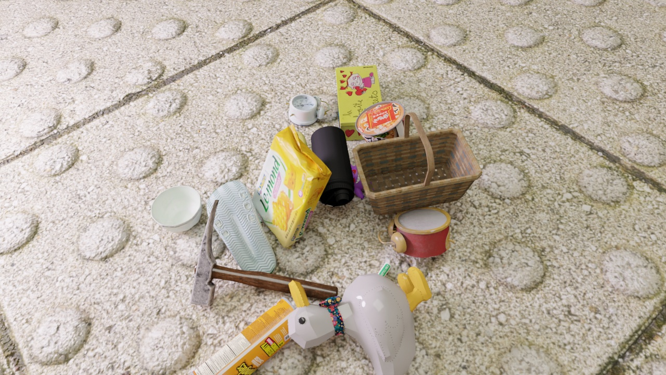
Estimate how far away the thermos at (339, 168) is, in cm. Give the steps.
Edges: (326, 126), (338, 206)
Actual size parallel to the image plane: about 18.9 cm
Size in pixels = sqrt((338 - 326)^2 + (206 - 126)^2) = 81 px
Focal length: about 480 px
Depth = focal length * actual size / size in pixels = 480 * 18.9 / 81 = 112.0 cm
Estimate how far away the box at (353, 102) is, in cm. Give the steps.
Edges: (354, 66), (360, 140)
Actual size parallel to the image plane: about 20.1 cm
Size in pixels = sqrt((360 - 354)^2 + (140 - 66)^2) = 74 px
Depth = focal length * actual size / size in pixels = 480 * 20.1 / 74 = 130.4 cm
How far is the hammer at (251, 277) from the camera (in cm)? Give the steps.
Edges: (213, 202), (337, 293)
Actual size parallel to the image plane: about 32.0 cm
Size in pixels = sqrt((337 - 213)^2 + (293 - 202)^2) = 154 px
Depth = focal length * actual size / size in pixels = 480 * 32.0 / 154 = 99.7 cm
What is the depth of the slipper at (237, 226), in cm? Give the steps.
Edges: (228, 181), (266, 272)
Actual size parallel to the image plane: about 22.2 cm
Size in pixels = sqrt((266 - 228)^2 + (272 - 181)^2) = 99 px
Depth = focal length * actual size / size in pixels = 480 * 22.2 / 99 = 107.6 cm
